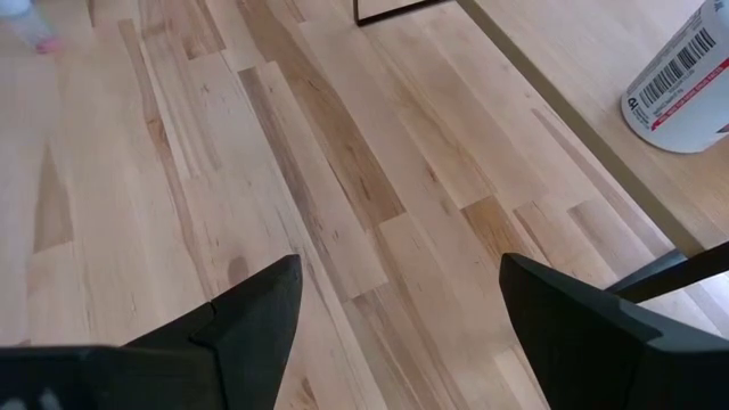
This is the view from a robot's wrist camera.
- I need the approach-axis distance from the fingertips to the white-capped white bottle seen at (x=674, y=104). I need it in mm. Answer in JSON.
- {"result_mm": 81}
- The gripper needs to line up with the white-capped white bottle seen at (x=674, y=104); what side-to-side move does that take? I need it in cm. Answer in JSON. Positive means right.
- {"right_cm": 13.1}
